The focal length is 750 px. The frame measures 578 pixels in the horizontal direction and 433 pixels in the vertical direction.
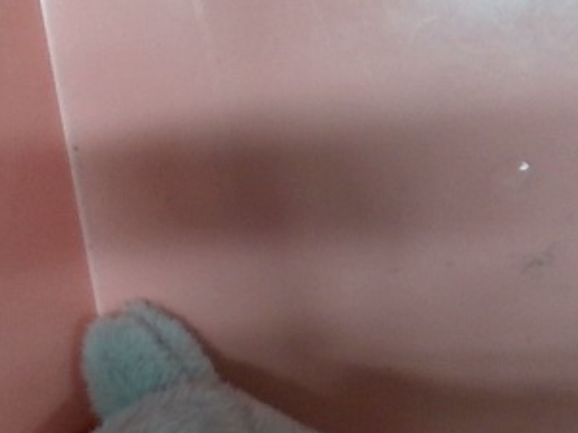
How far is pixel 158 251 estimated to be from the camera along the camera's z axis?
19.3cm

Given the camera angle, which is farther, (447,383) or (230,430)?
(447,383)

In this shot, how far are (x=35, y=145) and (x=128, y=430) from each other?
0.249 feet

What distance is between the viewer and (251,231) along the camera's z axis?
0.185 m

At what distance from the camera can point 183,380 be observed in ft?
0.604

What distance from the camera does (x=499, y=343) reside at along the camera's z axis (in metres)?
0.176

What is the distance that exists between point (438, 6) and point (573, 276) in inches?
2.63

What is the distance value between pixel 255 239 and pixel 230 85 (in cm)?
3.8

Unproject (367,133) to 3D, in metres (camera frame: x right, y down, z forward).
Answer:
(0.018, -0.019, 0.172)

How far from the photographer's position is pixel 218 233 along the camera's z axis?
0.615 feet

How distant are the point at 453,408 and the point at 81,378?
0.318 ft

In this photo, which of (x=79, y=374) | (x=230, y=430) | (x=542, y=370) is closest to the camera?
(x=230, y=430)

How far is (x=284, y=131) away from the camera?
0.580 ft

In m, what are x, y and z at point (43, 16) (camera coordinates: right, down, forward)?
(-0.061, -0.050, 0.186)

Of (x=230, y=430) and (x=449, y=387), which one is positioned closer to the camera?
(x=230, y=430)

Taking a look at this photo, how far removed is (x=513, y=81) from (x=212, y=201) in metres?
0.075

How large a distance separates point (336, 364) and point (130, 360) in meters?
0.053

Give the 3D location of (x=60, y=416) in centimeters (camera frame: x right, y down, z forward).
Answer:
(-5.9, 5.2, 18.8)

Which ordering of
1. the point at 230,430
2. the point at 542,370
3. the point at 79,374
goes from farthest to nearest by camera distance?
the point at 79,374 > the point at 542,370 > the point at 230,430

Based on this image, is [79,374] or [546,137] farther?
[79,374]

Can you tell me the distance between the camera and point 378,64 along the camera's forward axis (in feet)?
0.551

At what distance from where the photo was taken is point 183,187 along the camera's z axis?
0.187 metres

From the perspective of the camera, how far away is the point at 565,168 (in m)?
0.163
